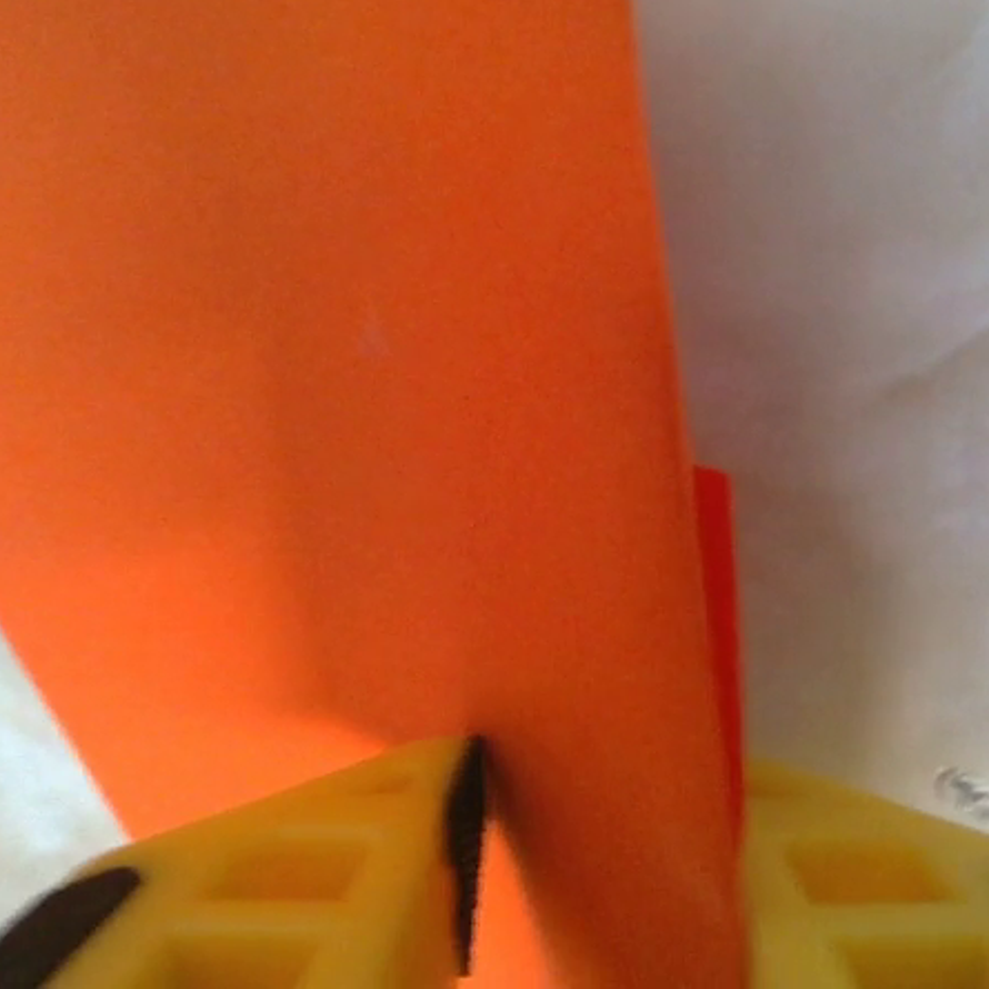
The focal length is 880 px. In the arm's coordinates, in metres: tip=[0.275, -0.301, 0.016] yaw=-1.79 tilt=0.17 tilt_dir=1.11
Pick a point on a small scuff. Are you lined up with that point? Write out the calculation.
Small scuff: at (972, 794)
Spot straight below the gripper: (577, 782)
Gap right in the picture ≈ 0.039 m
Gap up in the picture ≈ 0.003 m
Picture right, in the arm's axes = (cos(yaw), sin(yaw)) = (cos(-1.79), sin(-1.79)) = (-0.217, -0.976)
Picture up, in the arm's axes = (-sin(yaw), cos(yaw)) = (0.976, -0.217)
Move = gap right * picture right + gap up * picture up = 0.039 * (-0.217, -0.976) + 0.003 * (0.976, -0.217) = (-0.006, -0.039) m
Target = tip + move = (0.275, -0.301) + (-0.006, -0.039) = (0.269, -0.340) m
Length of the move = sqrt((-0.006)^2 + (-0.039)^2) = 0.039 m
Lined up (within 0.02 m)? 0.039 >= 0.02, so no
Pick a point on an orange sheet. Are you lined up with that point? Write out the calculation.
Orange sheet: at (276, 387)
Spot straight below the gripper: (577, 782)
Gap right in the picture ≈ -0.030 m
Gap up in the picture ≈ 0.043 m
Picture right, in the arm's axes = (cos(yaw), sin(yaw)) = (cos(-1.79), sin(-1.79)) = (-0.217, -0.976)
Picture up, in the arm's axes = (-sin(yaw), cos(yaw)) = (0.976, -0.217)
Move = gap right * picture right + gap up * picture up = -0.030 * (-0.217, -0.976) + 0.043 * (0.976, -0.217) = (0.048, 0.020) m
Target = tip + move = (0.275, -0.301) + (0.048, 0.020) = (0.323, -0.281) m
Length of the move = sqrt(0.048^2 + 0.020^2) = 0.052 m
Lined up (within 0.02 m)? 0.052 >= 0.02, so no
